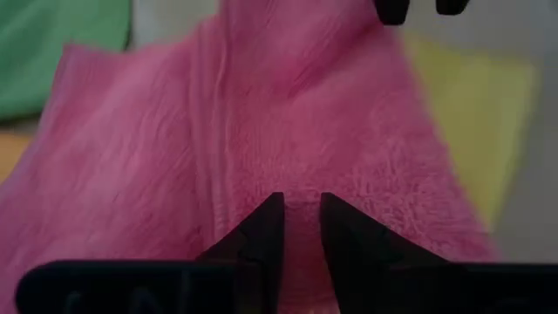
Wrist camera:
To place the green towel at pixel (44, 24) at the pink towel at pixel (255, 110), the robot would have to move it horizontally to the right in the image.
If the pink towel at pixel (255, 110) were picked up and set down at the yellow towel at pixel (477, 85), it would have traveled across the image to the right.
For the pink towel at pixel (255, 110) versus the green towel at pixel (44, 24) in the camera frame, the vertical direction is down.
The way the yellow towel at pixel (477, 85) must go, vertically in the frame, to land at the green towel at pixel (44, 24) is up.
